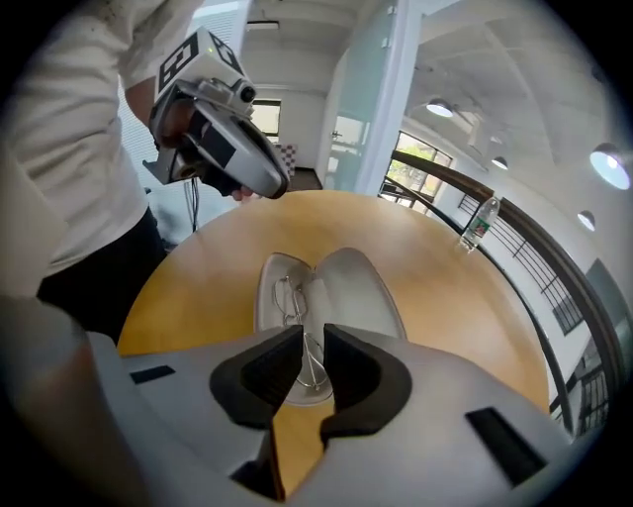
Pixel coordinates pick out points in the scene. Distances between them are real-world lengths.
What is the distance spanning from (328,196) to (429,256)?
0.358 metres

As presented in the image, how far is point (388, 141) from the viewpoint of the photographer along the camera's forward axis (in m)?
0.797

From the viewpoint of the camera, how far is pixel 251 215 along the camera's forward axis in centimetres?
34.1

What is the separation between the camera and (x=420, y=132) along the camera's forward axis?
273.1 cm

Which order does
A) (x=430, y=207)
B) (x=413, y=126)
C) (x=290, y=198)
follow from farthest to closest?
(x=413, y=126) → (x=430, y=207) → (x=290, y=198)

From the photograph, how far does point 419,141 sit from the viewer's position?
3079mm

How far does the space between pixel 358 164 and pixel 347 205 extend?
76.5 cm

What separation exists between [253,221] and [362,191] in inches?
37.47

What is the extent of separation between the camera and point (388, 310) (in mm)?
138

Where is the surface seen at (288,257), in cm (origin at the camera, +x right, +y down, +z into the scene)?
(-3.7, 0.9, 19.6)

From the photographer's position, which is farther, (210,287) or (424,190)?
(424,190)

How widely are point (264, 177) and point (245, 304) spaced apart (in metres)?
0.148

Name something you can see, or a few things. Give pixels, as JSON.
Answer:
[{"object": "glasses", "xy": [288, 300]}]

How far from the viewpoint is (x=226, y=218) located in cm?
32.0

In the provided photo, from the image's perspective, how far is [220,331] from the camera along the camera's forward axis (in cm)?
14.1

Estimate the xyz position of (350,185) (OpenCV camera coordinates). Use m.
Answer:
(0.278, -0.533, 1.138)

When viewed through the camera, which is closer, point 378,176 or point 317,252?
point 317,252

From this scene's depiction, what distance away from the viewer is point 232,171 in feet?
0.373
